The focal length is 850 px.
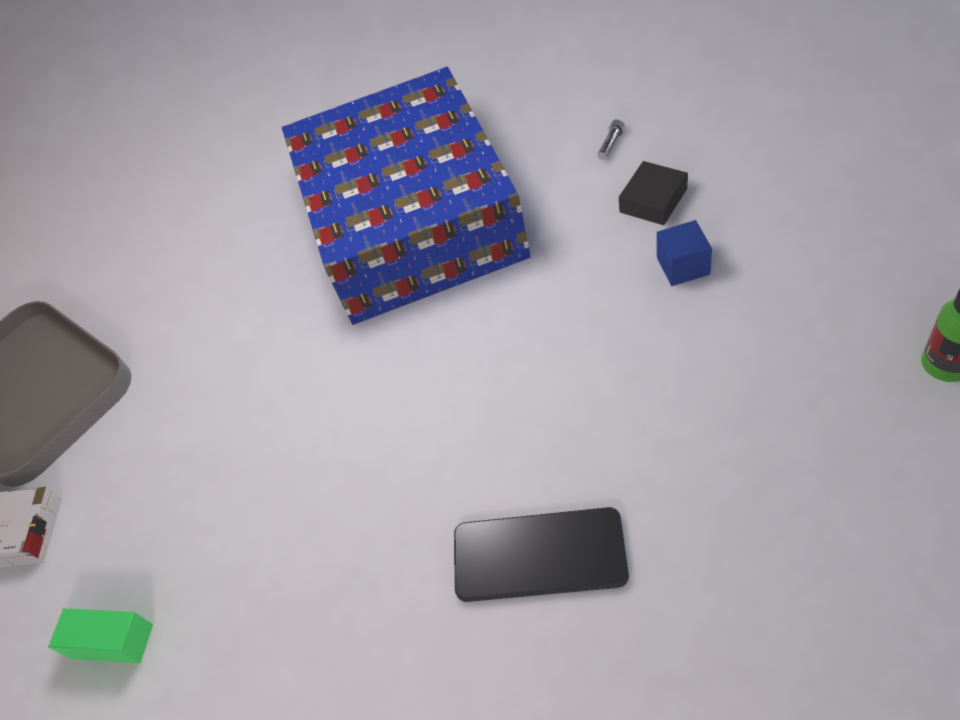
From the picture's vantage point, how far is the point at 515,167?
1.044m

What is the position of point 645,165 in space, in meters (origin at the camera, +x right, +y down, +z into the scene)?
(0.189, -0.222, 0.969)

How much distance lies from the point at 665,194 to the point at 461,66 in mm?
406

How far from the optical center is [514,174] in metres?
1.038

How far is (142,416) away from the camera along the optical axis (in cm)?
92.2

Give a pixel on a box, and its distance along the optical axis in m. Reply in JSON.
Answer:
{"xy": [653, 192], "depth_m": 0.942}

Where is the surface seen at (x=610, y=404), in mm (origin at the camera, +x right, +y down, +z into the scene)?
(127, 43, 826)

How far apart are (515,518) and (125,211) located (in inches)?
27.94

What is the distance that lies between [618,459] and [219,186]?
66.5cm

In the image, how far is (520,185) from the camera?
1.024 metres

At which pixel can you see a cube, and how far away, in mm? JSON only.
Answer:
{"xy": [684, 253], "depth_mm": 862}

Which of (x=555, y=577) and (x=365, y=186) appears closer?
(x=555, y=577)

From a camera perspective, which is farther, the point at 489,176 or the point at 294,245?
the point at 294,245

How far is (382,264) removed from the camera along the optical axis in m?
0.888

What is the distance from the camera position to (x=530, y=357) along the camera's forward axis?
2.871ft

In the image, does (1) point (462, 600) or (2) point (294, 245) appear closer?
(1) point (462, 600)

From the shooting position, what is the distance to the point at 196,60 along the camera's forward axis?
4.308 ft

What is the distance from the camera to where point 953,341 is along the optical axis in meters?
0.733

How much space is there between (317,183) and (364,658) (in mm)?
507
